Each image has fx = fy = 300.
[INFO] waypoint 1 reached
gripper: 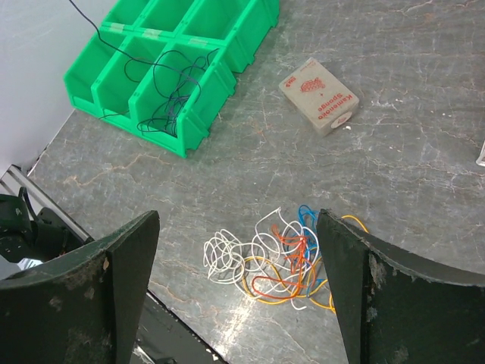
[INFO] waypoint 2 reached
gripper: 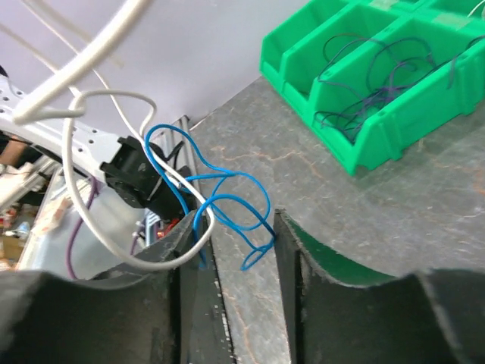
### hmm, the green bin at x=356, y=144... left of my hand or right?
Right.

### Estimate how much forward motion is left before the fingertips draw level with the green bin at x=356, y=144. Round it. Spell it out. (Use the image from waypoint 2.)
Fifteen centimetres.

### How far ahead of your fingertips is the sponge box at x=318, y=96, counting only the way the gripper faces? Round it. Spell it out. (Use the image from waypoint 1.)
Twenty-eight centimetres.

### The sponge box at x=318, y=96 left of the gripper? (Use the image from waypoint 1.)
No.

